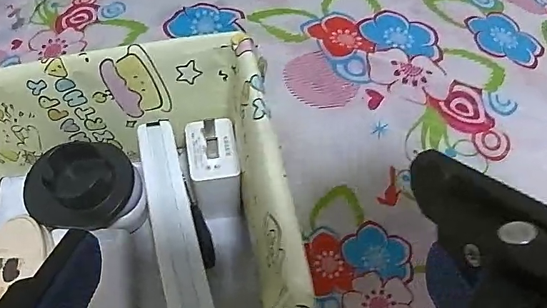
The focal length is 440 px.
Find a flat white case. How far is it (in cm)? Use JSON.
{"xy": [178, 228], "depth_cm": 20.1}
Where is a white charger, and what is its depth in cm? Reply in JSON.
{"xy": [213, 168], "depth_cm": 22.2}
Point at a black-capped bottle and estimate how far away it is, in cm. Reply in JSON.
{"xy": [81, 189], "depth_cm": 21.6}
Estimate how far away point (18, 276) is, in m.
0.195
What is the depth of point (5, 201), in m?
0.259
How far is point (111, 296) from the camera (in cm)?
19.7
